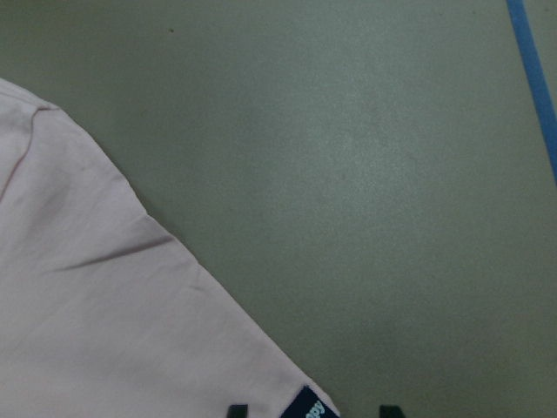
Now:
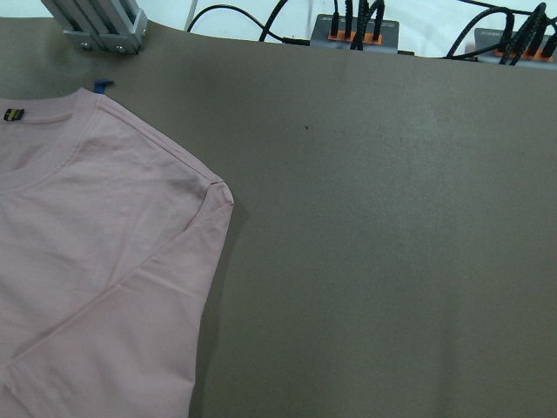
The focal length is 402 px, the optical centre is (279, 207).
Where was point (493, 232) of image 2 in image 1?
[425, 108]
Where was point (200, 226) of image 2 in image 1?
[30, 169]
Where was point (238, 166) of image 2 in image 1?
[80, 86]
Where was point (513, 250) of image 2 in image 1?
[454, 125]
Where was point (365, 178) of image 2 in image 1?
[253, 72]
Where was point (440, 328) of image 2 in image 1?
[380, 239]
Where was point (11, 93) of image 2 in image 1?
out of view
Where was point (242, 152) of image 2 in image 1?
[84, 68]
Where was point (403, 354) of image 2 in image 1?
[336, 283]
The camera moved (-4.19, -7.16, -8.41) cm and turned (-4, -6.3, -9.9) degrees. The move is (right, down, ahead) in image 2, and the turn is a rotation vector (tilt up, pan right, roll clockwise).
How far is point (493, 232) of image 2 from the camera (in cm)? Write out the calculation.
In image 1: (425, 108)
Lens distortion: small
With the camera's turn undone = (425, 108) rotated by (4, 6.3, 9.9) degrees = (499, 105)
Parallax in y = 105 - 232 = -127 px
Pixels from centre = 105 - 207 = -102 px
Depth = (focal length · move down - pixels from centre · move ahead) / parallax = (402 · (-7.16) - (-102) · (-8.41)) / (-127) = (-2878.32 - 857.82) / (-127) = -3736.14 / (-127) = 29.4 cm
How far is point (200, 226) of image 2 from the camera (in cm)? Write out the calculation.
In image 1: (30, 169)
Lens distortion: small
With the camera's turn undone = (30, 169) rotated by (4, 6.3, 9.9) degrees = (97, 107)
Parallax in y = 107 - 226 = -119 px
Pixels from centre = 107 - 207 = -100 px
Depth = (focal length · move down - pixels from centre · move ahead) / parallax = (402 · (-7.16) - (-100) · (-8.41)) / (-119) = (-2878.32 - 841) / (-119) = -3719.32 / (-119) = 31.3 cm
